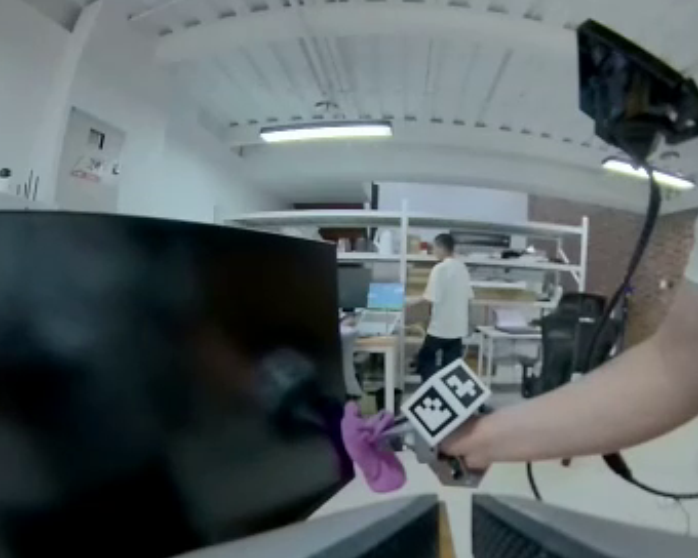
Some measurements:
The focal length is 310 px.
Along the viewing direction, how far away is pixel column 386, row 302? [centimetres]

approximately 243 centimeters

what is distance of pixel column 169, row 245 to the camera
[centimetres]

approximately 25 centimeters

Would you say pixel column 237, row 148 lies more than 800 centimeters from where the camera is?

no

